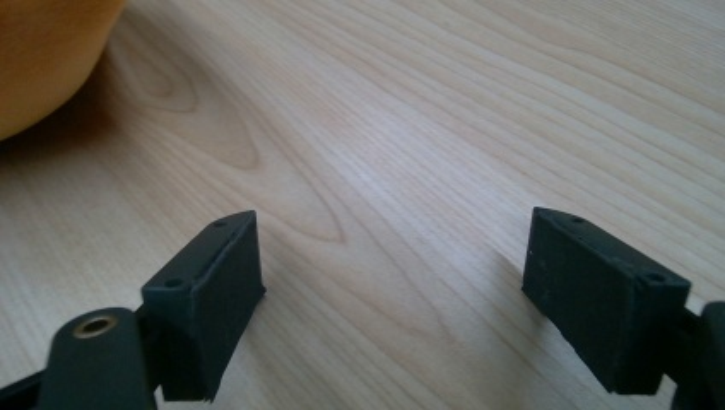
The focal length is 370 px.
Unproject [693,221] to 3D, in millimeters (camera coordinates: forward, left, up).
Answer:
(114, -103, -5)

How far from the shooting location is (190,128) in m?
0.132

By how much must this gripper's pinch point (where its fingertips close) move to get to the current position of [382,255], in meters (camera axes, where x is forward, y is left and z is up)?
(-0.003, 0.003, -0.008)

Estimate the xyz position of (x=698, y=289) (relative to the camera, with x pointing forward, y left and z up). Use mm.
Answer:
(104, -95, -24)

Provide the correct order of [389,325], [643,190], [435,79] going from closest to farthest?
[389,325]
[643,190]
[435,79]

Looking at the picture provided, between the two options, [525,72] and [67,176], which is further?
[525,72]

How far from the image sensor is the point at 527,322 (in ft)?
0.328

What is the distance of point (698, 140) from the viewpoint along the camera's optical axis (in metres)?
0.129

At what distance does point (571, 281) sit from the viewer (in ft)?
0.241

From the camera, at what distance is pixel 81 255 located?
109 millimetres

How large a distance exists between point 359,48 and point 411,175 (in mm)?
64

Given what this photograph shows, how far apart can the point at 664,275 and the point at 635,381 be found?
0.019m

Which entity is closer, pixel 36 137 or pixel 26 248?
pixel 26 248

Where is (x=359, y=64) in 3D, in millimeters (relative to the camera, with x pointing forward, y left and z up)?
(148, 1, 56)

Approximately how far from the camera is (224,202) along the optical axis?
11.8 cm

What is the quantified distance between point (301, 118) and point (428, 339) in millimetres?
86

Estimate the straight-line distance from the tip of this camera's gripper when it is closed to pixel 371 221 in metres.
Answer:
0.006

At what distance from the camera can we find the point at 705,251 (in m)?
0.110

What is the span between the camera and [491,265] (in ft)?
0.352

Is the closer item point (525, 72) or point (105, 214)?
point (105, 214)

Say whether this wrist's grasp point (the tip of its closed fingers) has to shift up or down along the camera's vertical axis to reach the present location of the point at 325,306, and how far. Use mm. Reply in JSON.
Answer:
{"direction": "down", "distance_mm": 21}

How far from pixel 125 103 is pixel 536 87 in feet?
0.510

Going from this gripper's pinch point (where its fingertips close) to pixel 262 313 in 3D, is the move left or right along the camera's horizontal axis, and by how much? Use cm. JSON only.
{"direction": "left", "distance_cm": 3.6}

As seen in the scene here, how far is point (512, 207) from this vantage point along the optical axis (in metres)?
0.117

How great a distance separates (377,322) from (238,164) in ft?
0.225

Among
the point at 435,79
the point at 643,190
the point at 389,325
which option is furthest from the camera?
the point at 435,79

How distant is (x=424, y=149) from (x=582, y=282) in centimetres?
6.9
